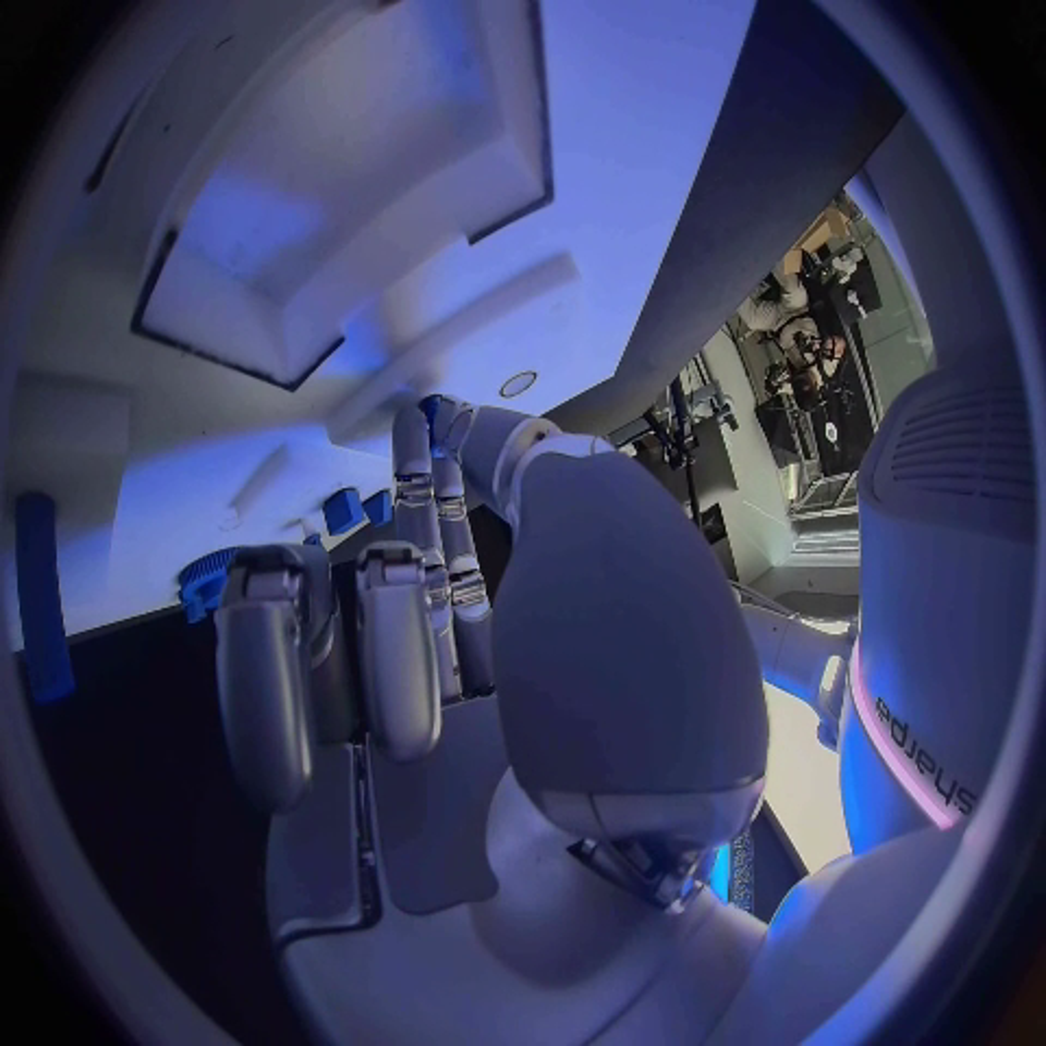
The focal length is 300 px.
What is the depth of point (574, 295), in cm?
10.6
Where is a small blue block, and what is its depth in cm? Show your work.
Position in the image: (343, 511)
Opposite edges: (337, 493), (348, 530)
Apparent size = sqrt((348 - 337)^2 + (530 - 493)^2) = 39 px
Physical size ≈ 2.0 cm
Distance from the camera = focal length * physical size / apparent size = 300 * 2.0 / 39 = 15.4 cm
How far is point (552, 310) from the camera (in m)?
0.11
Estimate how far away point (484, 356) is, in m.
0.12
